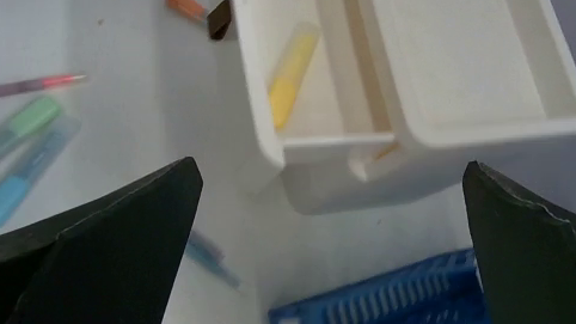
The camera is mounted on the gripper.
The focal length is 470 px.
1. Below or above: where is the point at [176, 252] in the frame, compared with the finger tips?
The point at [176, 252] appears below the finger tips in the frame.
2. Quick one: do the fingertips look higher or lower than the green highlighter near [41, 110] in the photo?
In the photo, the fingertips appear lower than the green highlighter near [41, 110].
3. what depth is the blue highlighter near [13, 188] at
The depth of the blue highlighter near [13, 188] is 41.7 cm.
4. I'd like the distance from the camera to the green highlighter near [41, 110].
The depth at the green highlighter near [41, 110] is 45.2 cm.
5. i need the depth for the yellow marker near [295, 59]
The depth of the yellow marker near [295, 59] is 42.2 cm.
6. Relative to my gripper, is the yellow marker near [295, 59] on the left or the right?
To line up with the yellow marker near [295, 59], the gripper must shift left.
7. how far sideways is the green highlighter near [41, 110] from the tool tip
Taken left-right from the claw, the green highlighter near [41, 110] is located 29.7 cm to the left.
